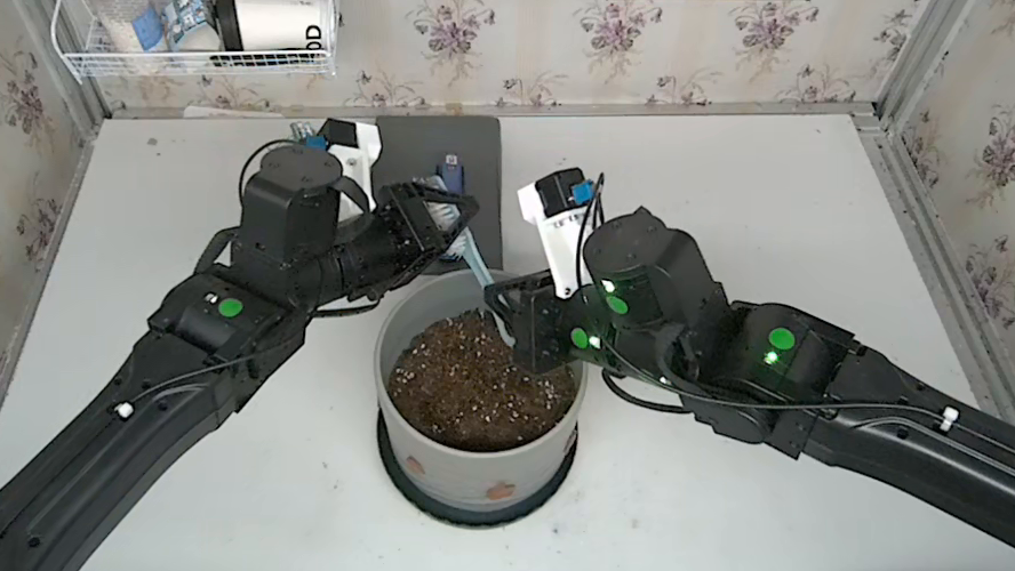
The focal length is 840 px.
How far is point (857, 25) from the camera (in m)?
1.171
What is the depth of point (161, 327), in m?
0.531
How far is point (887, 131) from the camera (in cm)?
127.8
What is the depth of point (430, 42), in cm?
118.8
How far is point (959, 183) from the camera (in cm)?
113.3
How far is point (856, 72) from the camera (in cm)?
125.1
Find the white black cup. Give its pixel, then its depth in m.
(250, 17), 0.950 m
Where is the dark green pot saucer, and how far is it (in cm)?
(471, 515), 83.4 cm
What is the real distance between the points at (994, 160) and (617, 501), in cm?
66.3
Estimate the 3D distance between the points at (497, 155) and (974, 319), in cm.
64.6
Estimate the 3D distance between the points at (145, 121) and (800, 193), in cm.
94.5
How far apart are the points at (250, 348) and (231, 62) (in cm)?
51.4
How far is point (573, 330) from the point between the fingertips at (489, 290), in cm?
12.2
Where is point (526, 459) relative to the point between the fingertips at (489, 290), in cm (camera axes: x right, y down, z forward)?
3.2, 14.9, 1.4
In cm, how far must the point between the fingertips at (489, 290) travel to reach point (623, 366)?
16.5
